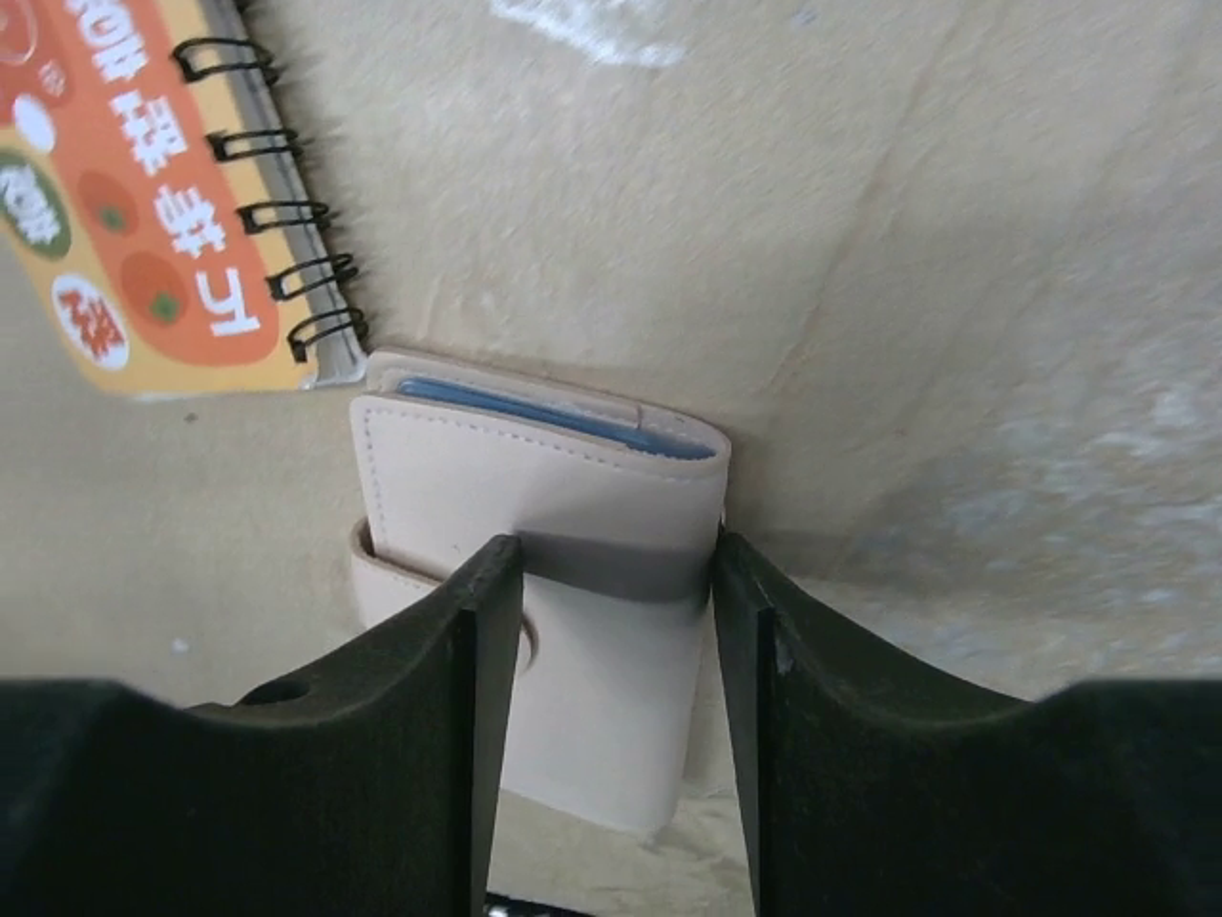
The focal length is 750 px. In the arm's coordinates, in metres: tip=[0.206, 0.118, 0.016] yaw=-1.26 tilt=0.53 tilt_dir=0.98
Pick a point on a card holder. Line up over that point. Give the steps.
Card holder: at (554, 501)
Going straight down, the gripper lands at: (617, 548)
Error right in the image: about -0.011 m
Error up in the image: about 0.012 m
Image right, in the arm's axes = (cos(yaw), sin(yaw)) = (cos(-1.26), sin(-1.26)) = (0.306, -0.952)
Image up, in the arm's axes = (-sin(yaw), cos(yaw)) = (0.952, 0.306)
Move = error right * image right + error up * image up = -0.011 * (0.306, -0.952) + 0.012 * (0.952, 0.306) = (0.008, 0.014) m
Target = tip + move = (0.206, 0.118) + (0.008, 0.014) = (0.214, 0.132) m
Length of the move = sqrt(0.008^2 + 0.014^2) = 0.016 m
Lined up to begin with (within 0.02 m)? 0.016 < 0.02, so yes
